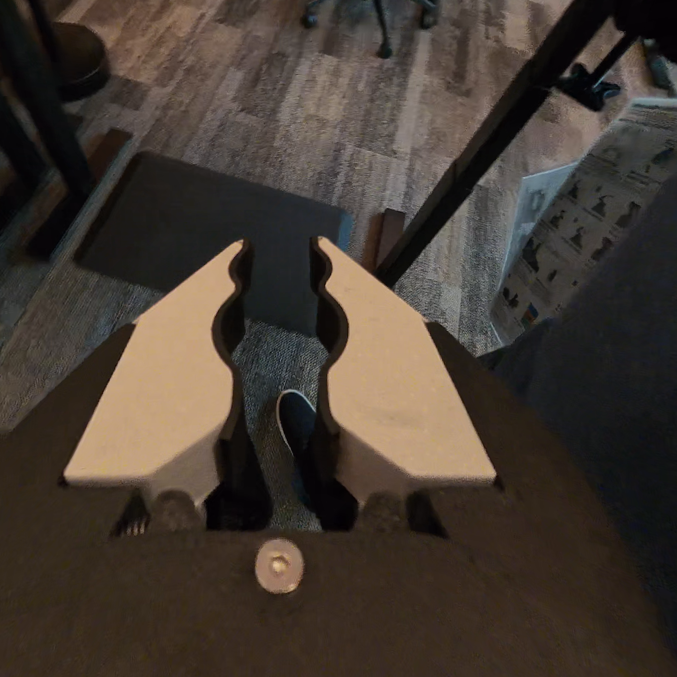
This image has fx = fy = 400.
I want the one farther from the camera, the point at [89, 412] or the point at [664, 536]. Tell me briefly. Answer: The farther one is the point at [664, 536].
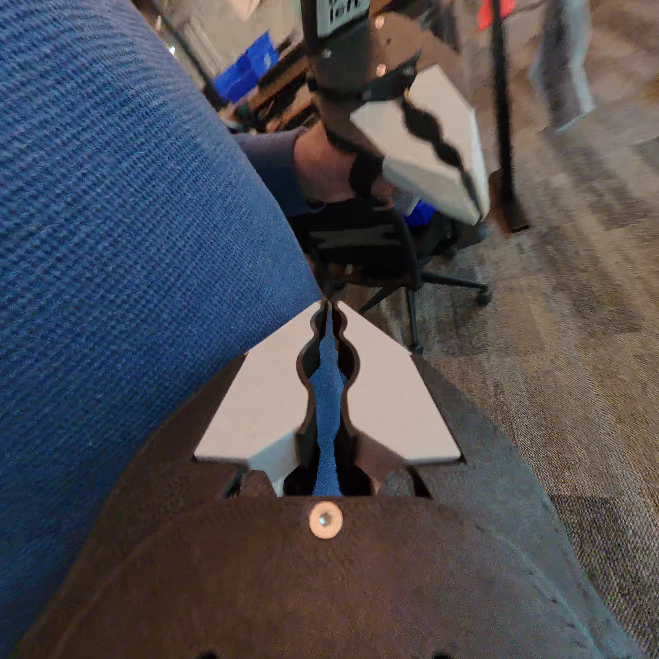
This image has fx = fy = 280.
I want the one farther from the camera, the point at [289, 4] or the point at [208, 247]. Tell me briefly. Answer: The farther one is the point at [289, 4].
